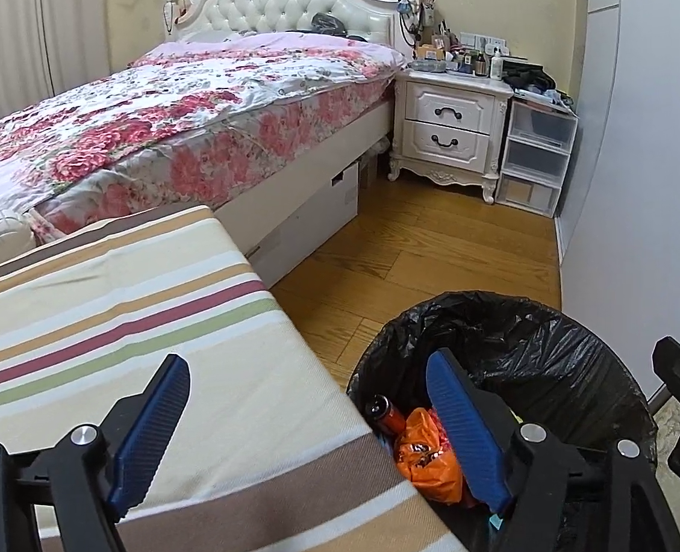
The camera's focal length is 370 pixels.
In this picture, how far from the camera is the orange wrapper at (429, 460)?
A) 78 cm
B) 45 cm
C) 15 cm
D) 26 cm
D) 26 cm

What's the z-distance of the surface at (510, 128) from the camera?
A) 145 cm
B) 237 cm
A) 145 cm

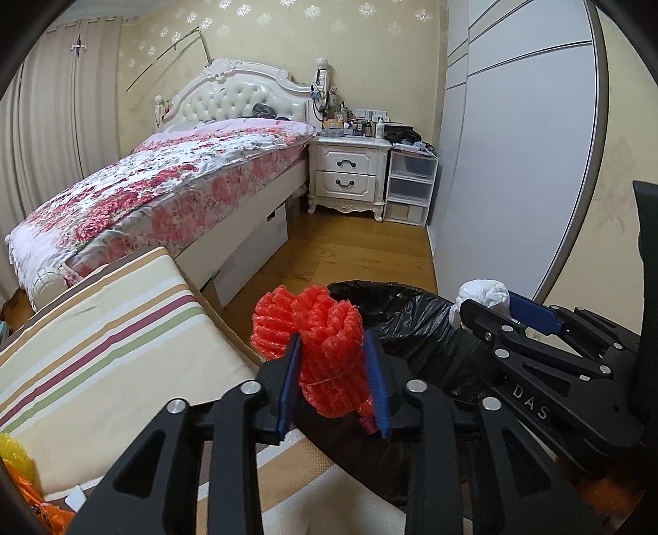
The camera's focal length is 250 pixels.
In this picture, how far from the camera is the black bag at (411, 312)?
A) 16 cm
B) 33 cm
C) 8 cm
B) 33 cm

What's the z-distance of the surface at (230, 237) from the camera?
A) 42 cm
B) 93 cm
B) 93 cm

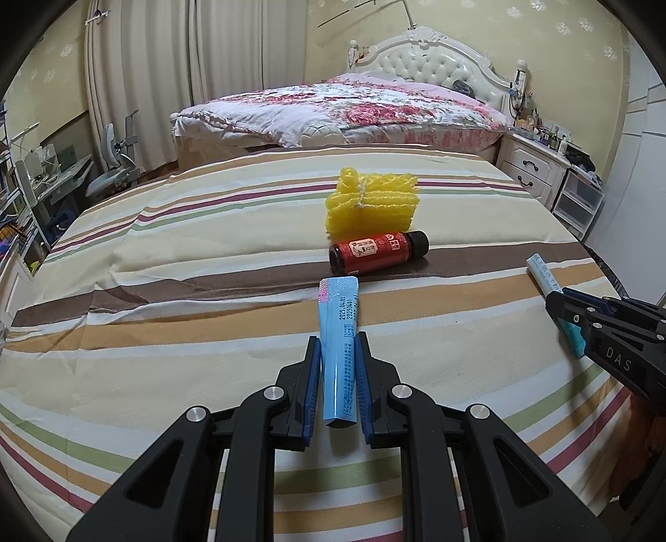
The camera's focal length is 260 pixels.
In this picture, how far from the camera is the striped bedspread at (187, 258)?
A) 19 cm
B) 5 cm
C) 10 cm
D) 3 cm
A) 19 cm

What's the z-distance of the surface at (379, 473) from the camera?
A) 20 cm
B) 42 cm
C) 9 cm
C) 9 cm

